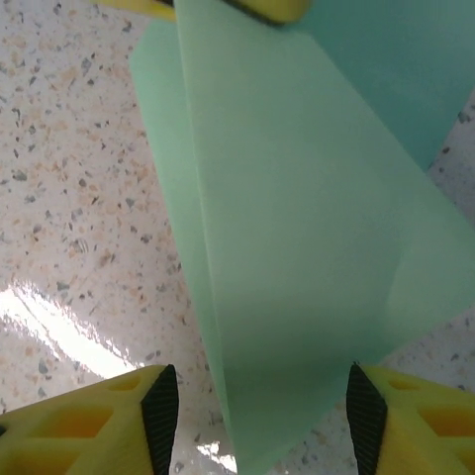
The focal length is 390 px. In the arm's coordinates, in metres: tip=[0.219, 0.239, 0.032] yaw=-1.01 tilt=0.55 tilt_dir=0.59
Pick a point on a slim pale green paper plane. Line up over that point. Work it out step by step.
Slim pale green paper plane: at (325, 252)
Going straight down, the gripper lands at: (263, 364)
Gap right in the picture ≈ 0.019 m
Gap up in the picture ≈ 0.033 m
Picture right, in the arm's axes = (cos(yaw), sin(yaw)) = (cos(-1.01), sin(-1.01)) = (0.532, -0.847)
Picture up, in the arm's axes = (-sin(yaw), cos(yaw)) = (0.847, 0.532)
Move = gap right × picture right + gap up × picture up = 0.019 × (0.532, -0.847) + 0.033 × (0.847, 0.532) = (0.038, 0.001) m
New position = tip + move = (0.219, 0.239) + (0.038, 0.001) = (0.257, 0.240) m
Distance to move = √(0.038² + 0.001²) = 0.038 m
Lined up to begin with (within 0.02 m)? 0.038 ≥ 0.02, so no
